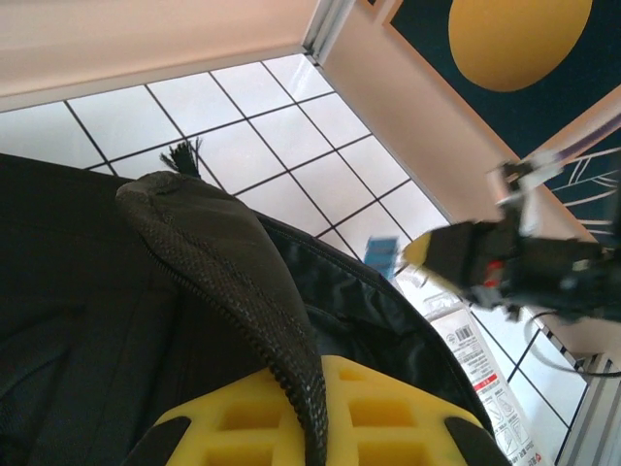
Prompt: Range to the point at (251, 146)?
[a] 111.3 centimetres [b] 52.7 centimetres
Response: b

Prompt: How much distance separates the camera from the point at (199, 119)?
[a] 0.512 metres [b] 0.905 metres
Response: a

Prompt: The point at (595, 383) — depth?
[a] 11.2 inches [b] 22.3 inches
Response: b

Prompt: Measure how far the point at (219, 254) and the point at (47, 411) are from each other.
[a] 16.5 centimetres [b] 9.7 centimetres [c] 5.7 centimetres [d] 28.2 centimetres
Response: d

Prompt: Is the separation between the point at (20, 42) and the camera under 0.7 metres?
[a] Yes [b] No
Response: a

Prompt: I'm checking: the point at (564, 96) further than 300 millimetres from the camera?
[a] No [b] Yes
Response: b

